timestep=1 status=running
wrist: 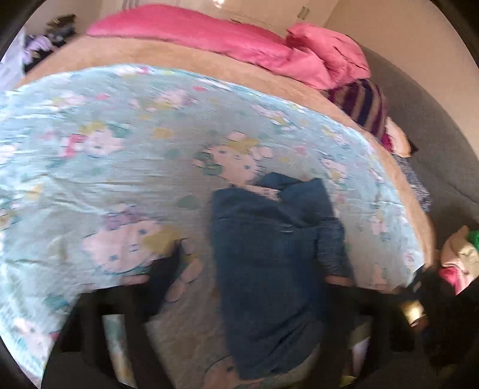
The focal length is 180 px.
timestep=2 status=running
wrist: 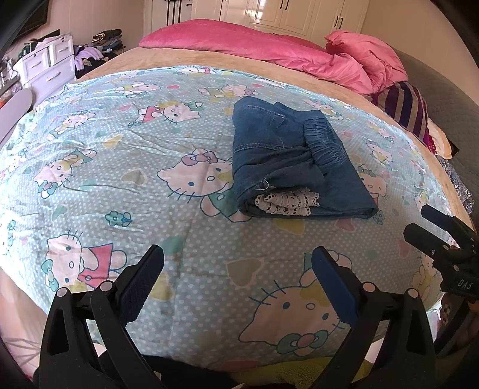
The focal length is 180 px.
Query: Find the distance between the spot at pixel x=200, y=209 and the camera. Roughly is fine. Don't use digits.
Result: One hundred eighty millimetres
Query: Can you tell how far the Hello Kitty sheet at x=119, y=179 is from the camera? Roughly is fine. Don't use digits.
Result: One hundred eighty-five millimetres
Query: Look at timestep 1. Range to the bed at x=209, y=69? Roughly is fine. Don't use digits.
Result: Four hundred fifty-three millimetres
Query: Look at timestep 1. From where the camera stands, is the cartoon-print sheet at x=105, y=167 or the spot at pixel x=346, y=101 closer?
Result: The cartoon-print sheet at x=105, y=167
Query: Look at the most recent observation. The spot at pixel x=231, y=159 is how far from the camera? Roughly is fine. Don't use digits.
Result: Two hundred thirty-five millimetres
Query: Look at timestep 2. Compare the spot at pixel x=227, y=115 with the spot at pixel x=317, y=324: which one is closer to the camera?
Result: The spot at pixel x=317, y=324
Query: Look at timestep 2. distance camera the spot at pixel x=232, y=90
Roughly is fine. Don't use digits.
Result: Three hundred eighty-two millimetres
